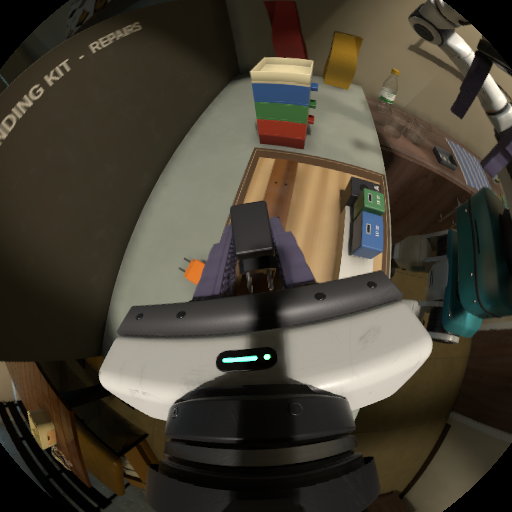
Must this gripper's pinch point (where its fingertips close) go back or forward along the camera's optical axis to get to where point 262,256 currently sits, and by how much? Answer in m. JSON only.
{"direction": "back", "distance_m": 0.032}

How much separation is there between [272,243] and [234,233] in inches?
1.39

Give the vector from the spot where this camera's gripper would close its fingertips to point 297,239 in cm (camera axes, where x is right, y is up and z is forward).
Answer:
(7.5, 0.2, 12.0)

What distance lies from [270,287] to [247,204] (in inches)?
3.16

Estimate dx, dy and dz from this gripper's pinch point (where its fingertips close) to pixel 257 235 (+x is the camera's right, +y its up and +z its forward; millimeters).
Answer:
(4, -9, -40)

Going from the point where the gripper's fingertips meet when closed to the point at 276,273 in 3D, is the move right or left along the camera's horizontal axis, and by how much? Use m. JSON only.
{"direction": "right", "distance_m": 0.036}

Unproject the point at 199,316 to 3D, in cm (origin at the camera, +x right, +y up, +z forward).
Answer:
(-2.3, -2.5, 7.3)

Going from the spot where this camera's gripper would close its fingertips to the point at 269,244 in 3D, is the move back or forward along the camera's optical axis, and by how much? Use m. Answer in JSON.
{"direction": "back", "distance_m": 0.044}

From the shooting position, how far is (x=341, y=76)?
43.9cm

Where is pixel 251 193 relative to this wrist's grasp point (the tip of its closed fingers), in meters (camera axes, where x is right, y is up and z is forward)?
(-0.006, 0.096, 0.157)

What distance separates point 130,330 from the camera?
0.069 meters

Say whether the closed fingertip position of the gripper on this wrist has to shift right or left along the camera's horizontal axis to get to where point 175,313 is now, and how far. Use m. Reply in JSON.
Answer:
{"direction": "left", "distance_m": 0.033}

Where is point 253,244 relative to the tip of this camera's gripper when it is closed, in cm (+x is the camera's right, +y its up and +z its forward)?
(0.0, -1.7, -4.2)

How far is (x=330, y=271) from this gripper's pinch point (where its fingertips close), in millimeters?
169

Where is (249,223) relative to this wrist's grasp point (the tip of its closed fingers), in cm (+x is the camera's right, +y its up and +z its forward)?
(-0.3, 0.2, -3.6)

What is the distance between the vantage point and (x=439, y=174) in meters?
0.408

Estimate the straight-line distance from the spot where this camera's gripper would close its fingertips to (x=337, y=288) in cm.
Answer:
14.4

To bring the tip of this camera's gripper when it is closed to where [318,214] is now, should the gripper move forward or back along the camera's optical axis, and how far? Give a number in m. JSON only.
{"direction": "forward", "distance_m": 0.129}

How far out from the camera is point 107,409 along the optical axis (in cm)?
87.5

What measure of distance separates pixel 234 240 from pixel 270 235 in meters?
0.032
